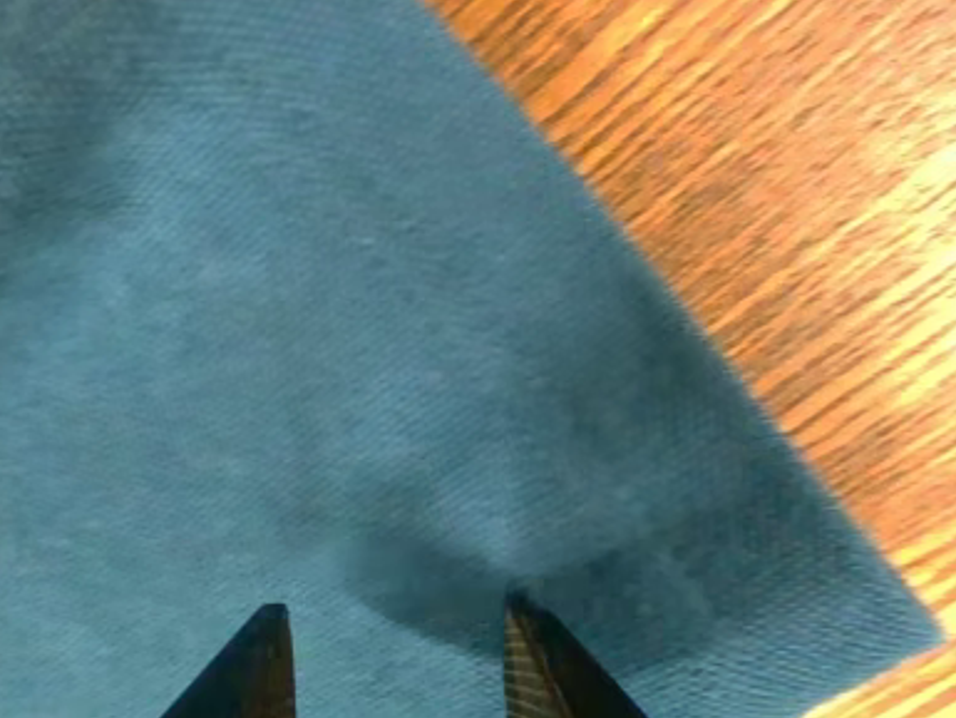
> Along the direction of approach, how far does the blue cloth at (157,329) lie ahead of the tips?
Approximately 25 mm.
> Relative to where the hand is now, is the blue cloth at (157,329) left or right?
It's left for the blue cloth at (157,329).
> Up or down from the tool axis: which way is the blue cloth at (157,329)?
Move the gripper up.
